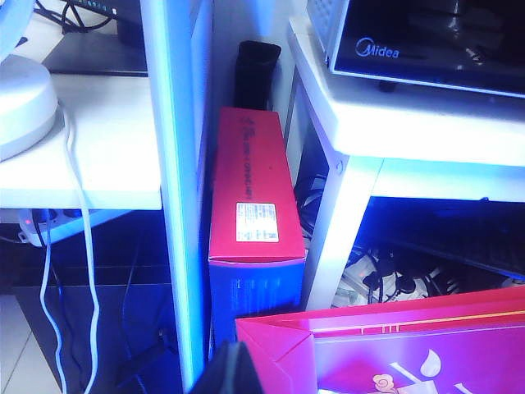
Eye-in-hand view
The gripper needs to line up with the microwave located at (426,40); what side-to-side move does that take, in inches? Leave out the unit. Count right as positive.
+6.0
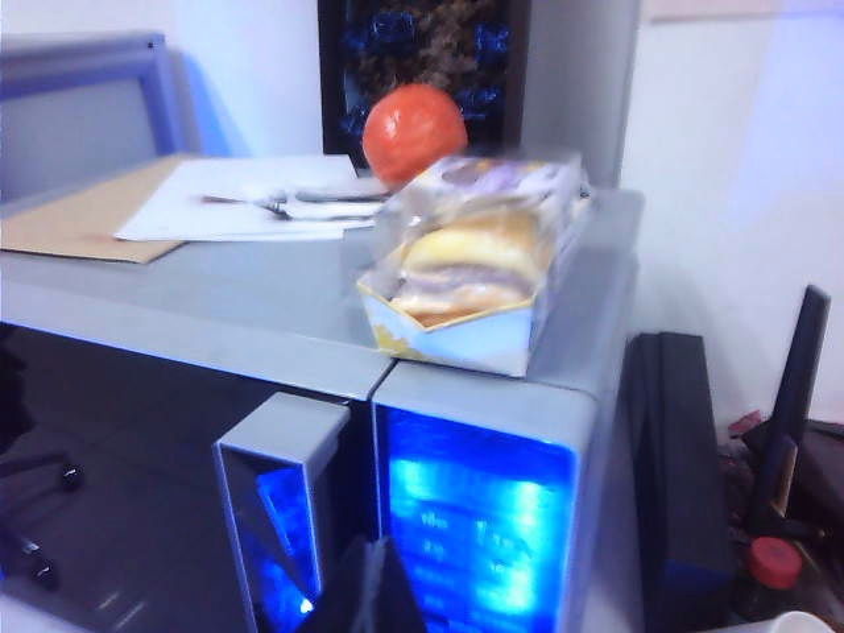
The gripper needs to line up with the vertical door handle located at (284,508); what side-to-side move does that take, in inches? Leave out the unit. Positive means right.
-1.7
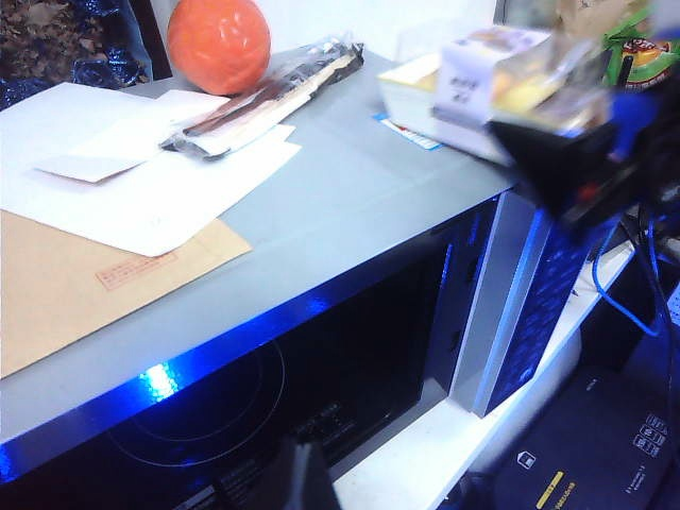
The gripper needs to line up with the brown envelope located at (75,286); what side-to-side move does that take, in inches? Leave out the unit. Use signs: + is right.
-4.6
